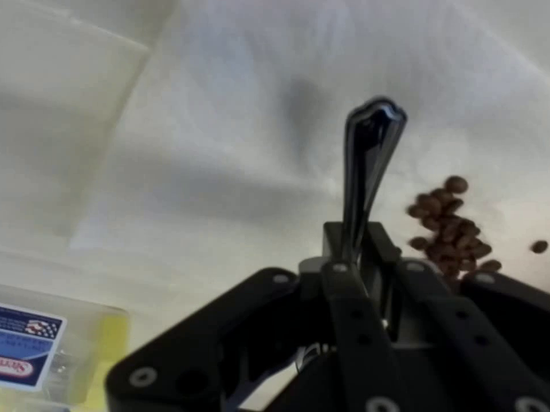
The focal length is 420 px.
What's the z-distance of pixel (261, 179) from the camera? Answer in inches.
7.4 inches, roughly.

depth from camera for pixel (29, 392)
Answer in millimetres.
Pixel (29, 392) sits about 200 millimetres away.

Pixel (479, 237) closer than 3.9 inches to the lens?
No

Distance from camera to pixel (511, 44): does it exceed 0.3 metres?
No

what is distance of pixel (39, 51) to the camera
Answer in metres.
Depth: 0.143 metres.

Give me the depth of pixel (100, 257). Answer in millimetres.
223 millimetres from the camera.

